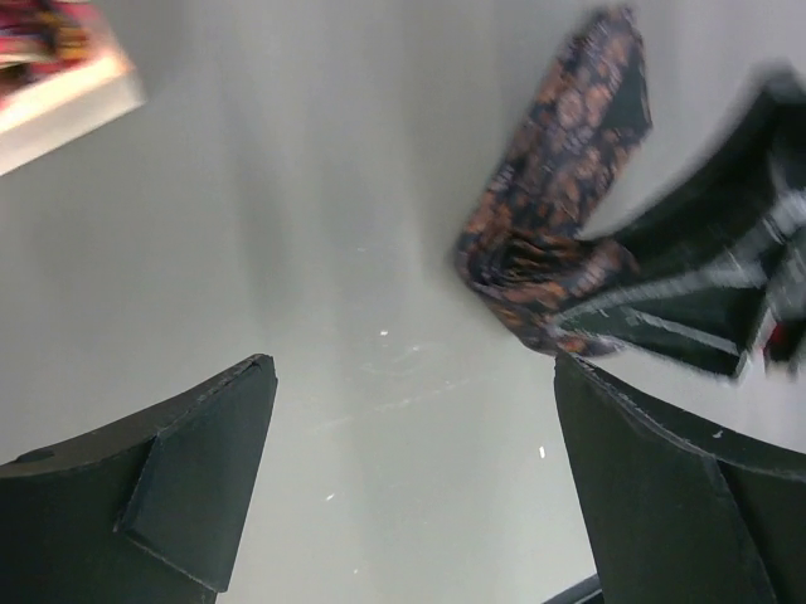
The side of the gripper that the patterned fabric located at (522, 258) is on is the right.
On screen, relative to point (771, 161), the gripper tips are lower.
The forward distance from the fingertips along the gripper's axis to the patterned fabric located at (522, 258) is 0.107 meters.
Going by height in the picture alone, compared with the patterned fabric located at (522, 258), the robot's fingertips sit lower.
